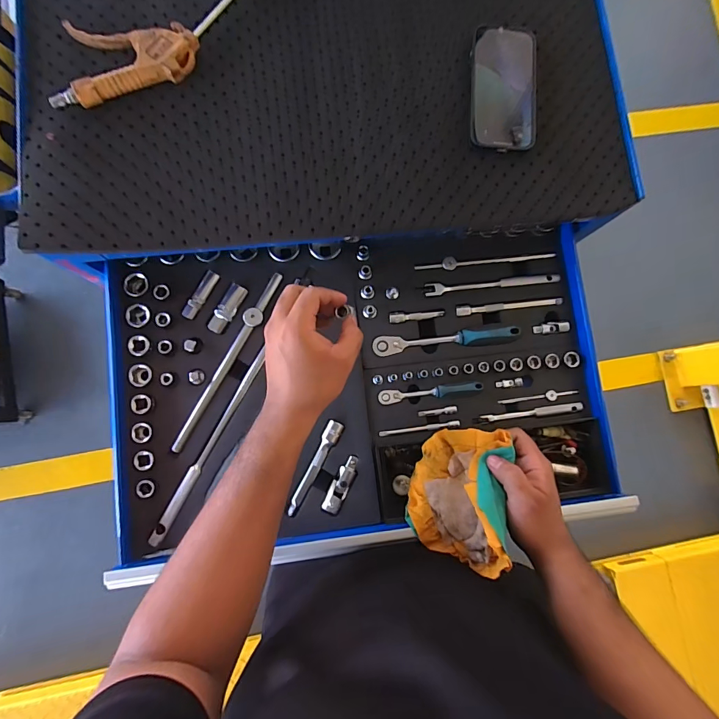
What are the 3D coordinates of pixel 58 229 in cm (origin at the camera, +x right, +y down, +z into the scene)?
(-30.6, -13.2, 40.4)

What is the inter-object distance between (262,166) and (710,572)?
1824 mm

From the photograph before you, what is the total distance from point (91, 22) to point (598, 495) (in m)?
0.821

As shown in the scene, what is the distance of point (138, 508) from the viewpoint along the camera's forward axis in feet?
1.488

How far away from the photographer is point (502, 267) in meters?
0.532

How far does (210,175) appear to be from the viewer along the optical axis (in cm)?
44.0

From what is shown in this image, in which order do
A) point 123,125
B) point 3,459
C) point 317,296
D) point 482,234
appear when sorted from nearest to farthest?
point 317,296 < point 123,125 < point 482,234 < point 3,459

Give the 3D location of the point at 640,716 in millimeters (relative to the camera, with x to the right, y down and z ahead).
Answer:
(225, 285, 318)

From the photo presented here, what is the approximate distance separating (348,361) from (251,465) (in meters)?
0.127

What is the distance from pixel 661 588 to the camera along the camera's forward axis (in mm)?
1264

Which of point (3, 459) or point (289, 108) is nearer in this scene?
point (289, 108)

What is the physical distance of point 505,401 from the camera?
507mm

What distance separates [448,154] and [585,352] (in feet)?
0.982

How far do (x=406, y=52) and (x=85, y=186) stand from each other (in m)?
0.393

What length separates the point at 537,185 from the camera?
1.508 feet

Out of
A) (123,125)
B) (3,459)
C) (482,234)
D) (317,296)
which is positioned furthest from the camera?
(3,459)

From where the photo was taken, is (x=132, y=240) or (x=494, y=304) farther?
(x=494, y=304)

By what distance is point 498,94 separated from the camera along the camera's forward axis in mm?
457

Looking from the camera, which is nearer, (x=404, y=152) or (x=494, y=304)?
(x=404, y=152)

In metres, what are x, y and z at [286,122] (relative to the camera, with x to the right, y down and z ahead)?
(-0.084, -0.272, 0.456)

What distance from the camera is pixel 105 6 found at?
0.456 m

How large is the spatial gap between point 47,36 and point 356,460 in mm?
598

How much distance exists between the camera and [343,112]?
0.460m
